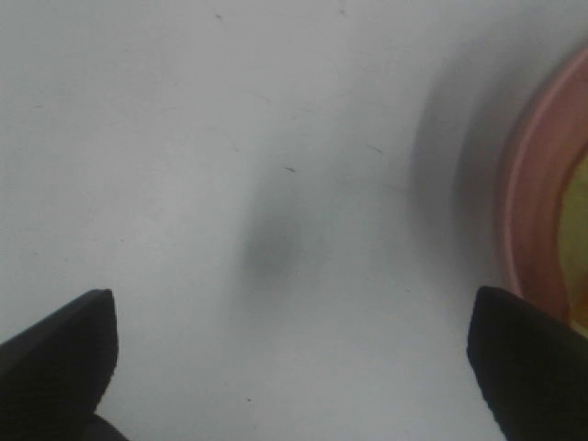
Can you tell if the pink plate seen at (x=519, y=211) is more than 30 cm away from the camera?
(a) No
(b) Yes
(a) No
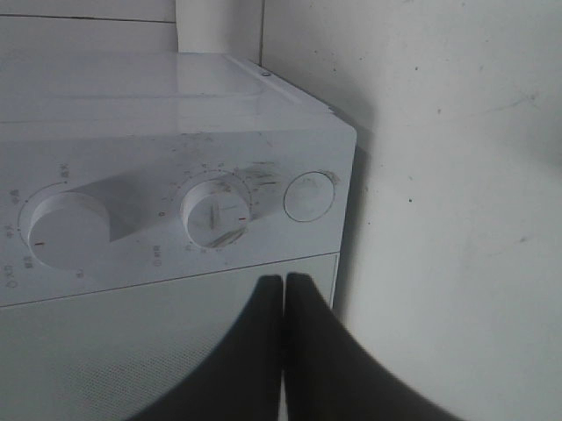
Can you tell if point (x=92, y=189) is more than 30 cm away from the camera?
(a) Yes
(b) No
(b) No
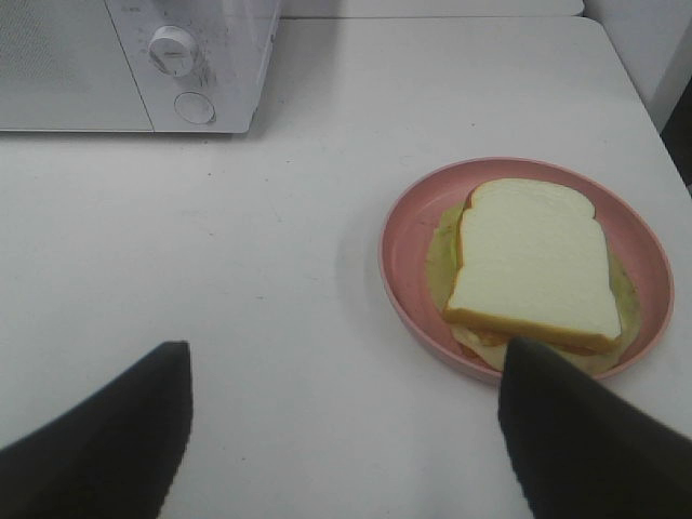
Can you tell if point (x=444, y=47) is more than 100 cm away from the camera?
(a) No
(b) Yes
(a) No
